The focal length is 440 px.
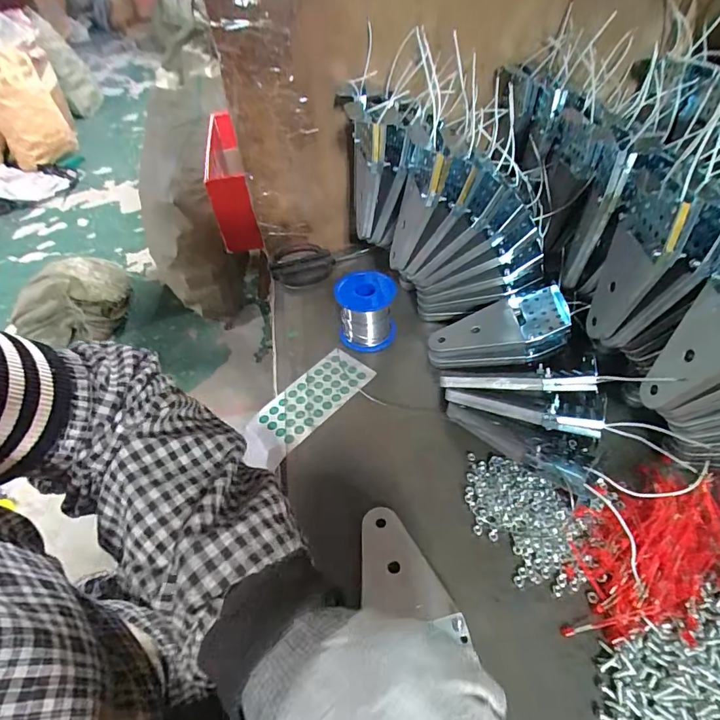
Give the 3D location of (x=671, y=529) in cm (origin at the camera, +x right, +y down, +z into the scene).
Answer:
(22.0, 11.9, 31.1)

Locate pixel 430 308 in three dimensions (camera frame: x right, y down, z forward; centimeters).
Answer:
(8.2, -6.0, 51.3)

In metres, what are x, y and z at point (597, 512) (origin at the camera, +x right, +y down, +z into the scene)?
(0.185, 0.119, 0.344)

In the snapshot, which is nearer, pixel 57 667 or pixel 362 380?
pixel 57 667

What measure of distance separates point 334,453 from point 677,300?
0.998 ft

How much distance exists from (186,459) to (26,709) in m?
0.13

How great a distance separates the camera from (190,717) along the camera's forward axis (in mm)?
322

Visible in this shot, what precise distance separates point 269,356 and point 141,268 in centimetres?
100.3

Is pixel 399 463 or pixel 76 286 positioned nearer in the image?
pixel 399 463

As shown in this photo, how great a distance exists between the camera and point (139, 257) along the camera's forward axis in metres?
2.22

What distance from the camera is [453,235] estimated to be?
0.42m

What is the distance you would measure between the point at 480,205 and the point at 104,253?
2.48 m

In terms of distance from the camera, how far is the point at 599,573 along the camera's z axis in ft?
1.07

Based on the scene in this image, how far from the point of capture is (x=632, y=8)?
497mm

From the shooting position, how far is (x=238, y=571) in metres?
0.21

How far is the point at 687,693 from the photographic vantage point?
267mm

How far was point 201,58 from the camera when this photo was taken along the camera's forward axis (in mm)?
1317

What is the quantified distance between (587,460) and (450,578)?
149mm

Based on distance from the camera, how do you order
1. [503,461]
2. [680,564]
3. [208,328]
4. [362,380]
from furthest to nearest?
[208,328] → [362,380] → [503,461] → [680,564]

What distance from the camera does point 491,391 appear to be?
40.8cm

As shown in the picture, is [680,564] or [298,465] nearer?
[680,564]

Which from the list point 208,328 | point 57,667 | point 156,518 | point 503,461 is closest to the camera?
point 57,667

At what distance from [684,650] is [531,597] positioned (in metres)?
0.09
